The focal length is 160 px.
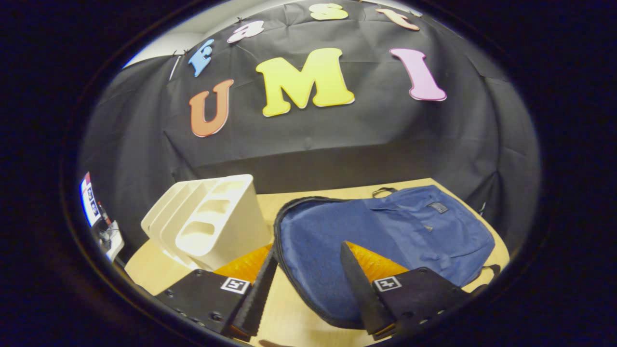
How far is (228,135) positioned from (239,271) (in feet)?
2.335

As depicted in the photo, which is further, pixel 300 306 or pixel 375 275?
pixel 300 306

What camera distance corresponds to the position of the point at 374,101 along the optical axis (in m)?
0.447

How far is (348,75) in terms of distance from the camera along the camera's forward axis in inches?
16.75

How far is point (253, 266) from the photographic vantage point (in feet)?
0.321

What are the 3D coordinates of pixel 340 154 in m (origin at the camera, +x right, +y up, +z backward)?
(0.124, 0.139, -0.560)

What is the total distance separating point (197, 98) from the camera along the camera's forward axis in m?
0.572

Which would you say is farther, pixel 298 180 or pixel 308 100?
pixel 298 180

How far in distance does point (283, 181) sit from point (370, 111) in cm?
46.9

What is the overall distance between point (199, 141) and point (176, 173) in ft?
1.308

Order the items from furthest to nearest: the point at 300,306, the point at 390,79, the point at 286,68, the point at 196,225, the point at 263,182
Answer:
the point at 263,182
the point at 286,68
the point at 390,79
the point at 196,225
the point at 300,306

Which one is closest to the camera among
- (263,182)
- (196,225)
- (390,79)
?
(196,225)

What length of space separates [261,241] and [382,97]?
63.9 centimetres

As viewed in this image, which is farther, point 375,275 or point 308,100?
point 308,100

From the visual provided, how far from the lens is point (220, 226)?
0.204m

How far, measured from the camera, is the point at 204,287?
53 millimetres

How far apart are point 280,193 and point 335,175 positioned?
0.832ft

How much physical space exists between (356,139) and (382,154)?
121 mm

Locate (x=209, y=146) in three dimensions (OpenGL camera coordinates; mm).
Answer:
(-486, 239, -670)

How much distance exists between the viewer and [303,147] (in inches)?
22.78

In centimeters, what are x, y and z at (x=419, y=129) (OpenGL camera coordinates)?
(42.6, 24.8, -44.9)

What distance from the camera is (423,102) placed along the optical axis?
15.07 inches

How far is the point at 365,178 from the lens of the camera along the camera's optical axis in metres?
0.600
